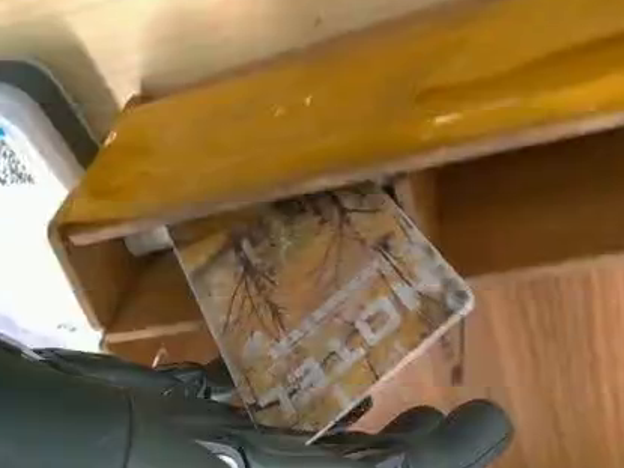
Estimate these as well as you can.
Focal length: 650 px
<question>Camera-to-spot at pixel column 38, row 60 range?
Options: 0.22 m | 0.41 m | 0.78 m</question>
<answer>0.22 m</answer>
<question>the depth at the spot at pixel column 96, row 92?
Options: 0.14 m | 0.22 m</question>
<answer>0.22 m</answer>
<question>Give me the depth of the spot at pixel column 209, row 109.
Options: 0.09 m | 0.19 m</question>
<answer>0.19 m</answer>
